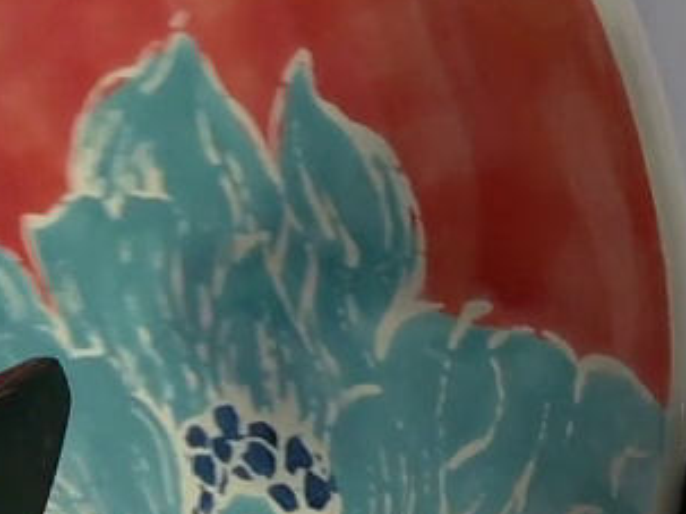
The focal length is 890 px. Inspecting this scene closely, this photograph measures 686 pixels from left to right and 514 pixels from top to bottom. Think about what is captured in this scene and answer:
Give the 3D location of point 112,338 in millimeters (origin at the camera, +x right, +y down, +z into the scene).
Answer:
(-46, 16, 176)

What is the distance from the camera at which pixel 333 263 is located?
0.141 meters

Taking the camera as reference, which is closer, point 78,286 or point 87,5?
point 87,5

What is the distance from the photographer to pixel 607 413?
116mm

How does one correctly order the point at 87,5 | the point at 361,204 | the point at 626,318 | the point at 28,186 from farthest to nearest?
the point at 28,186 > the point at 87,5 > the point at 361,204 > the point at 626,318

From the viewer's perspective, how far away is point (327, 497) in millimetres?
153

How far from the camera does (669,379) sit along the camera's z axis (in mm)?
112

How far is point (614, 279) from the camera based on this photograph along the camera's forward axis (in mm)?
113

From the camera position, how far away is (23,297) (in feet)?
0.616

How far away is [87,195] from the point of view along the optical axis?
168mm

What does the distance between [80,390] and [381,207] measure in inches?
3.51

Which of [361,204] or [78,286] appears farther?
[78,286]

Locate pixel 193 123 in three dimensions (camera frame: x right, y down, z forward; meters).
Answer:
(-0.025, -0.022, 0.149)

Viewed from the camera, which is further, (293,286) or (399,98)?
(293,286)

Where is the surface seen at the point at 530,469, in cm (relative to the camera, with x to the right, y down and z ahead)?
(2.6, 3.0, 12.5)

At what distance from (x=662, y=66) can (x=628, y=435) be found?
77 millimetres

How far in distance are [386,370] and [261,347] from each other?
0.085 ft

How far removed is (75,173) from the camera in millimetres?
168

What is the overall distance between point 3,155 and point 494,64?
4.24 inches

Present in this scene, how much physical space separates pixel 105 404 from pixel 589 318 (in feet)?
0.355

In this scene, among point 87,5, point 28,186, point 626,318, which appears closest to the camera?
point 626,318

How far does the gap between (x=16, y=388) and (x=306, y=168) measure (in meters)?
0.054

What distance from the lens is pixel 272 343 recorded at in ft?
0.500
